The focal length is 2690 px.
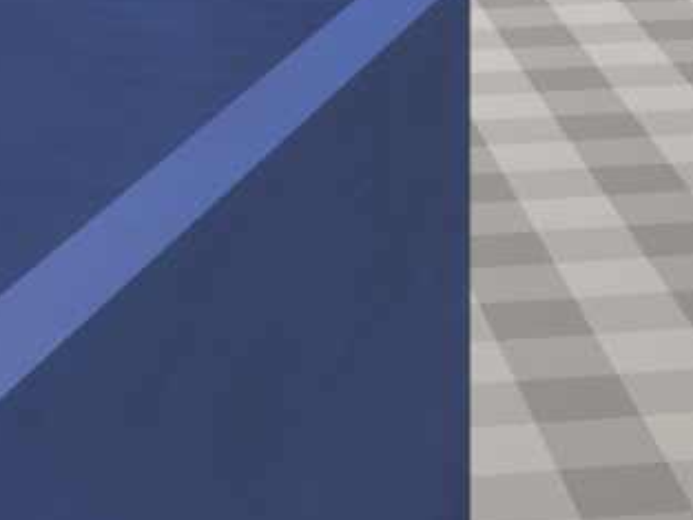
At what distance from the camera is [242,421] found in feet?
1.289

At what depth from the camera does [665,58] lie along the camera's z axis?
85.1cm

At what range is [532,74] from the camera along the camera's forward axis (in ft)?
2.748

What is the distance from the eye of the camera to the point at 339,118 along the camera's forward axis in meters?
0.423

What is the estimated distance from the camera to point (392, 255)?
45.9 centimetres
